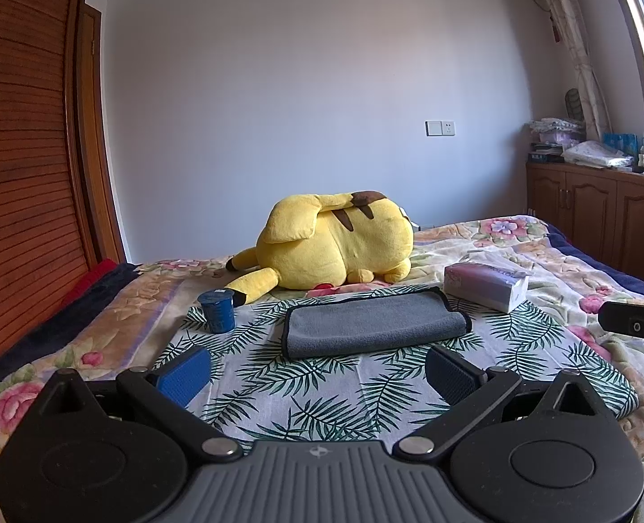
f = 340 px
Q: what depth is the yellow plush toy located at 330,247 at
Reply in plain English.
A: Seen from the camera, the yellow plush toy located at 330,247 lies at a depth of 31.3 inches.
Q: Judging by depth only, is the leaf-print cloth located at 317,391 nearer to the viewer than the grey towel located at 373,321? Yes or no?
A: Yes.
Q: What's the depth of the blue cup located at 216,311 in this frame? Reply in plain English.
A: The range from the camera to the blue cup located at 216,311 is 22.7 inches.
Q: which is deeper the tissue box located at 487,286 or pixel 522,76
Reply in plain English.
A: When the tissue box located at 487,286 and pixel 522,76 are compared by camera distance, the farther is pixel 522,76.
Q: Camera distance of pixel 112,364? Reply in plain English.
A: The range from the camera to pixel 112,364 is 19.7 inches.
Q: i need the depth for pixel 424,182
Reply in plain English.
A: Pixel 424,182 lies at roughly 71.3 inches from the camera.
